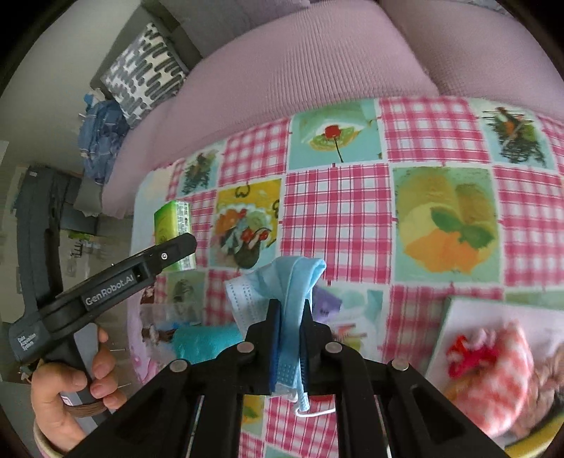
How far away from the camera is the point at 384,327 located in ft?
0.592

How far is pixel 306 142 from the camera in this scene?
0.249 metres

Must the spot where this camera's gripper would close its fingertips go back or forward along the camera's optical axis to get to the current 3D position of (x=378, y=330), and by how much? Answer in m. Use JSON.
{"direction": "forward", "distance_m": 0.054}

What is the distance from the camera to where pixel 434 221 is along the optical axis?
0.168m

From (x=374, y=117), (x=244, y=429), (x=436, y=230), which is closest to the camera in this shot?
(x=436, y=230)

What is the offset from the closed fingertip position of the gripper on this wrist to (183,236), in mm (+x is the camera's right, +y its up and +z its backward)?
(-86, 47, -37)

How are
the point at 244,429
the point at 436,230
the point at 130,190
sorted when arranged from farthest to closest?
1. the point at 130,190
2. the point at 244,429
3. the point at 436,230

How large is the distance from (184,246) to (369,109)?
254 mm

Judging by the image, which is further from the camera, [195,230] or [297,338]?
[195,230]

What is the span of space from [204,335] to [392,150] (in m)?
0.265

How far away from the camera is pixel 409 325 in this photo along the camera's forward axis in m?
0.169

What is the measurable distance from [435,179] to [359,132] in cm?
10.2

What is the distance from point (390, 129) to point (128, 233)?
2541 mm

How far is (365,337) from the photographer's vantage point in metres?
0.188

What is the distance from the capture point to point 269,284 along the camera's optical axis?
118 mm

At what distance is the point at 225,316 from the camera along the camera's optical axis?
0.919ft

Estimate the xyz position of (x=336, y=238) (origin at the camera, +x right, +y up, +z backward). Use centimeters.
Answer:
(5.2, 1.0, -21.6)

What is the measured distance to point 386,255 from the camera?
0.189m

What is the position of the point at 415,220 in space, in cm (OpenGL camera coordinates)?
(12.3, 2.7, -17.8)

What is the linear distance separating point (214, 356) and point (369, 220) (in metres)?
0.194

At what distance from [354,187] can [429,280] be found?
0.121m

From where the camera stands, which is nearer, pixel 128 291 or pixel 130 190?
pixel 128 291

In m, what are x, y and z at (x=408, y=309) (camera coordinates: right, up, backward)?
(0.113, -0.057, -0.172)

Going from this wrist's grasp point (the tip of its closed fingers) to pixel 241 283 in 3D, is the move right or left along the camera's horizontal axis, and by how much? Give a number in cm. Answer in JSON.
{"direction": "left", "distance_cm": 3.0}

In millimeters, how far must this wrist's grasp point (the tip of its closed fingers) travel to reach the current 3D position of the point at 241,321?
33

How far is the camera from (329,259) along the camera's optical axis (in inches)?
8.59
